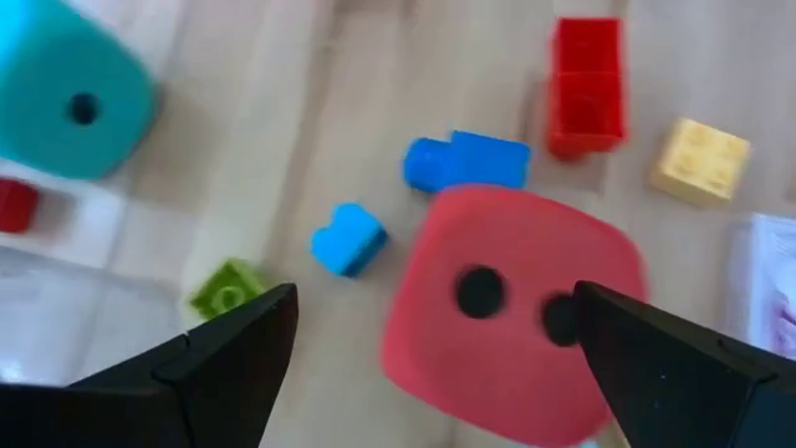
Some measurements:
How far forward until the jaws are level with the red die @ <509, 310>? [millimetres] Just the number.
17
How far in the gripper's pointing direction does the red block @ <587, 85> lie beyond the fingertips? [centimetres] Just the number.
10.4
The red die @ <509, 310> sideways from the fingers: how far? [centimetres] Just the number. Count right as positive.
2.5
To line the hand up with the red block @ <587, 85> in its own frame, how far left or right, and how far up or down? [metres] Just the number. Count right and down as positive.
(0.077, -0.054)
